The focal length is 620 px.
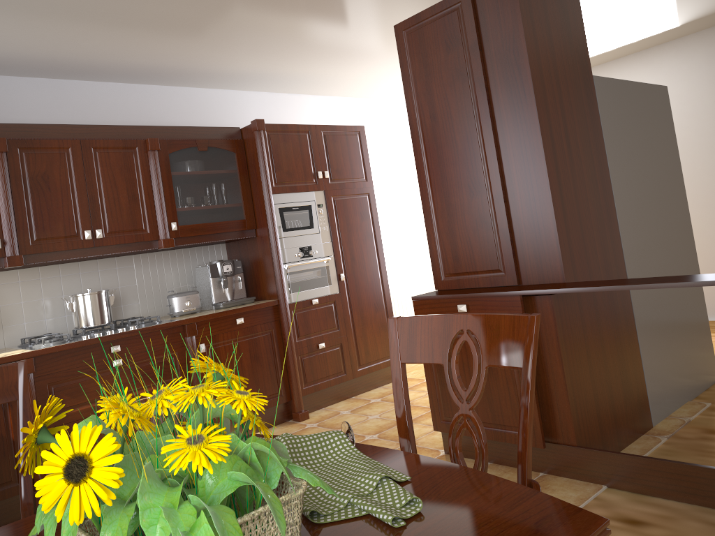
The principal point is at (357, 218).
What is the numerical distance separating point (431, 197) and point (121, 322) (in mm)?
2084

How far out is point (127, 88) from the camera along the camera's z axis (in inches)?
168

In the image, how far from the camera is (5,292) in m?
3.62

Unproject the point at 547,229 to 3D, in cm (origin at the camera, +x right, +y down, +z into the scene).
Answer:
(83, 5, 269)

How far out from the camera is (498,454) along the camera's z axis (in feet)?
9.26

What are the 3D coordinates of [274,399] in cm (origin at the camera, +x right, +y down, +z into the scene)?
(-54, 119, 405)

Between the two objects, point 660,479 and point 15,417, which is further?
point 15,417

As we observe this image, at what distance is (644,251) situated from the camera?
319 centimetres

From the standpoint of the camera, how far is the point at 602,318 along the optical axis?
2812 mm

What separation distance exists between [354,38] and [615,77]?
298 centimetres

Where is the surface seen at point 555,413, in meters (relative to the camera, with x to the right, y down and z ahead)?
(0.83, 0.82, 2.60)

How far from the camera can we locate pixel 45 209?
3.40m

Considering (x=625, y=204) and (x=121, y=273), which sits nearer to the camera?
(x=625, y=204)

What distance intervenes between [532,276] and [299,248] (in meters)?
1.98

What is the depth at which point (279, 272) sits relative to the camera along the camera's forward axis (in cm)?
412

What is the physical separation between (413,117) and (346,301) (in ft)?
5.98

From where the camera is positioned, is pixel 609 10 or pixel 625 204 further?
pixel 609 10

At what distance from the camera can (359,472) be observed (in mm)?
887

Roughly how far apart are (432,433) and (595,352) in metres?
1.11

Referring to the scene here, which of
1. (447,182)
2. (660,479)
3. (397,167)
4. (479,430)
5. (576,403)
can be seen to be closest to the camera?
(479,430)

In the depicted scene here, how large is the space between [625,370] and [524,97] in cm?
136

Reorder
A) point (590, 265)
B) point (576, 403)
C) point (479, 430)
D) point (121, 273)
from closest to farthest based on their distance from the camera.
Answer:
point (479, 430) → point (576, 403) → point (590, 265) → point (121, 273)

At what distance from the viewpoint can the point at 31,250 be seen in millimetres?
3322
